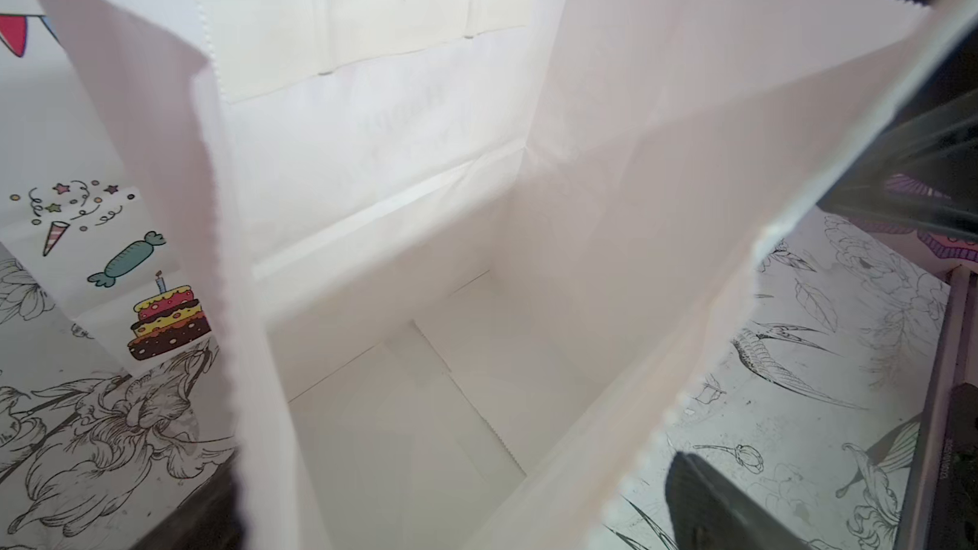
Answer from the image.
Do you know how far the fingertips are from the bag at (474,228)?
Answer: Roughly 0.213m.
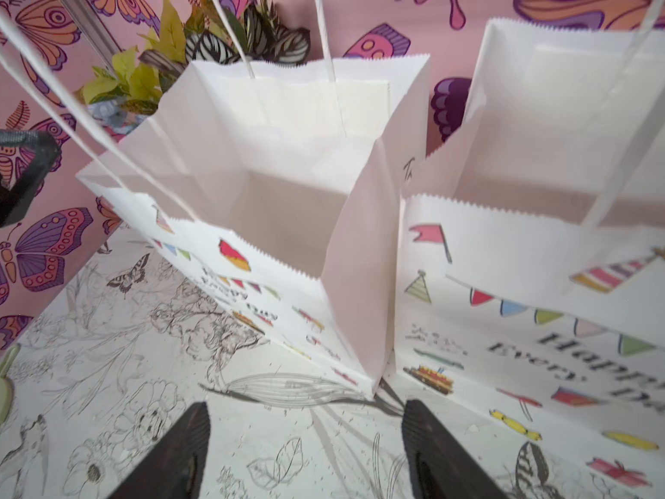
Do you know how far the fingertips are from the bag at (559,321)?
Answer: Roughly 0.128m.
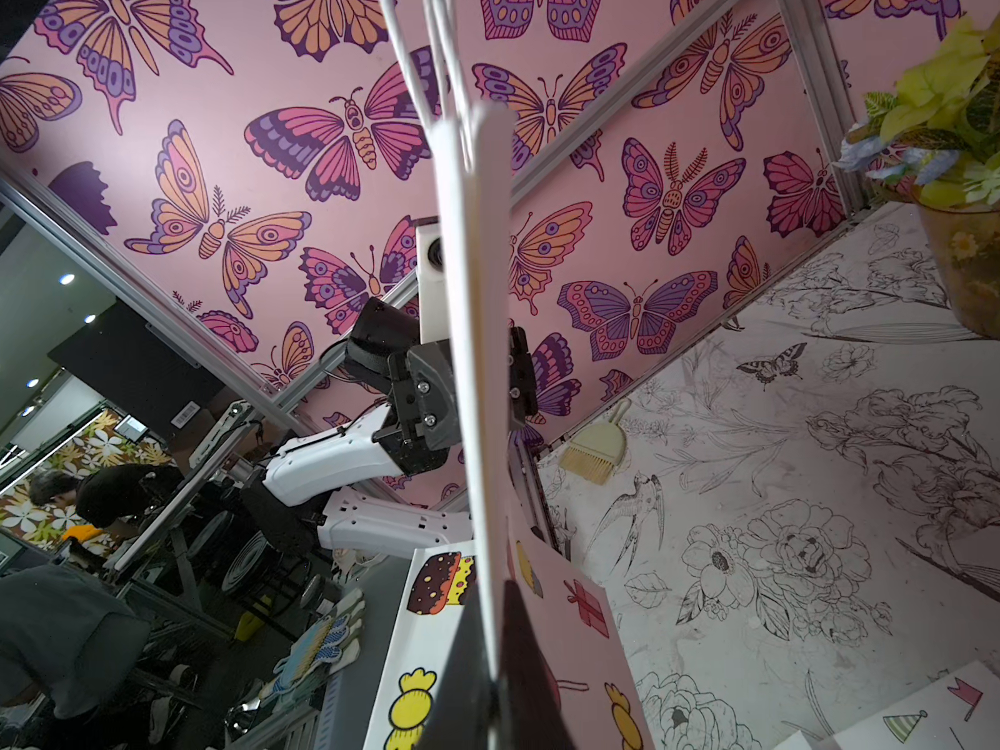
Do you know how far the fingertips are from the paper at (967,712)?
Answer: Roughly 0.439m.
